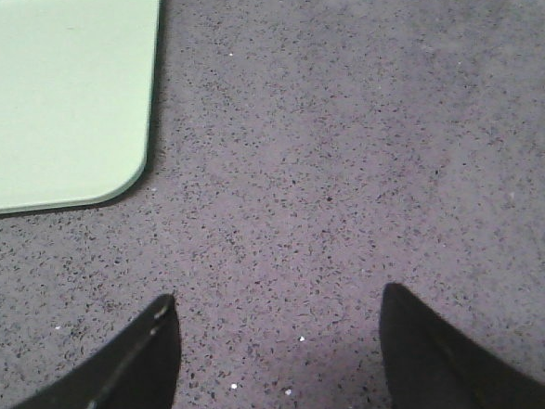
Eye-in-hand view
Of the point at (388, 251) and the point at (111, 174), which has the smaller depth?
point at (388, 251)
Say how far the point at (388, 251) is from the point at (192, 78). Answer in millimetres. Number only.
210
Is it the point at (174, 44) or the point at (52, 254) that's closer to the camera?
point at (52, 254)
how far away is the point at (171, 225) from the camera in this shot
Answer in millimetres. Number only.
293
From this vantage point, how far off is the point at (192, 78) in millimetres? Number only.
370
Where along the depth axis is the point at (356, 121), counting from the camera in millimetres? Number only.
331
